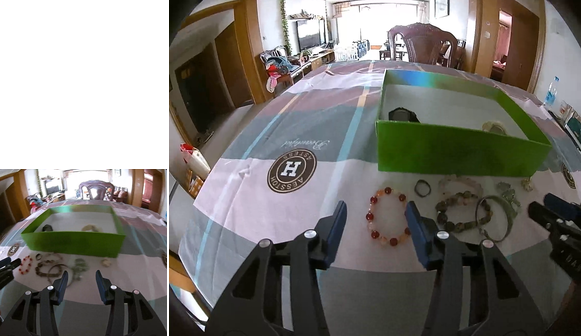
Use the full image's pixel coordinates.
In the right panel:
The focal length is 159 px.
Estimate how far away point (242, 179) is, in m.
0.192
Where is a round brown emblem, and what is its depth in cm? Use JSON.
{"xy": [292, 170], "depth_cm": 20.4}
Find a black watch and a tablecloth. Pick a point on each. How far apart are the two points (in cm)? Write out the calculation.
Black watch: pixel (403, 115), depth ≈ 24.0 cm
Tablecloth: pixel (271, 124), depth ≈ 29.6 cm
Gap across the image ≈ 27.9 cm
Depth gap = 29.6 − 24.0 = 5.6 cm
Distance = √(gap across the image² + depth gap²) = √(27.9² + 5.6²) = 28.5 cm
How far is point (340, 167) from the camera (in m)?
0.204
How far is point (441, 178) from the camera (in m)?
0.189
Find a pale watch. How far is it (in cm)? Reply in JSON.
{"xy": [494, 127], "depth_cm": 21.7}
